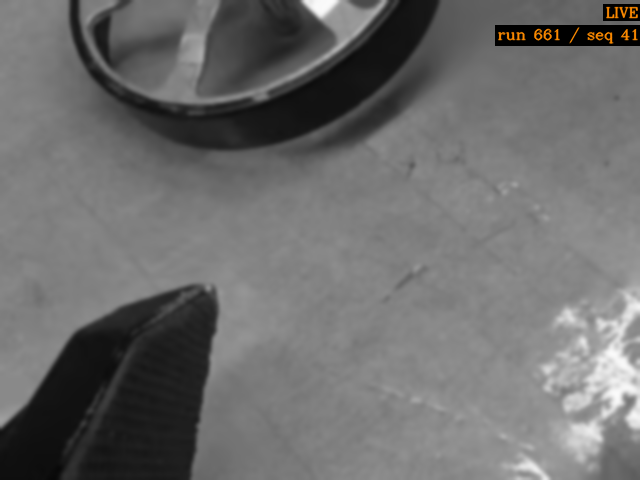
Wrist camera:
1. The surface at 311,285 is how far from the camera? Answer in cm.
13.1
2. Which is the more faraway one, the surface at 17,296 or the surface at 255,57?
surface at 255,57
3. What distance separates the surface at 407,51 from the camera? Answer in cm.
13.8
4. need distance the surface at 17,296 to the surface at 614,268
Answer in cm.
10.6
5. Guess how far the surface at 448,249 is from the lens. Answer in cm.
13.2
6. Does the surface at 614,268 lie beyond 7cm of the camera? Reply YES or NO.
YES.
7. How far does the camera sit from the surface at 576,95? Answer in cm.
14.4
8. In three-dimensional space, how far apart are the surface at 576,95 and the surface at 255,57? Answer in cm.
7.0
